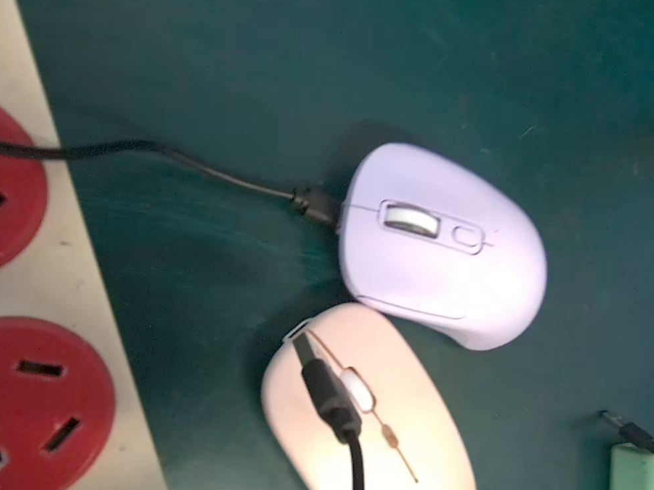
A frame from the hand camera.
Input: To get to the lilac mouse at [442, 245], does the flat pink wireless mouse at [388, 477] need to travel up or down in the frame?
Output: Up
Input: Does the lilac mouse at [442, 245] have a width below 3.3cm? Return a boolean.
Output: False
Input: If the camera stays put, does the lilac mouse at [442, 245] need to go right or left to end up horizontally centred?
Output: Left
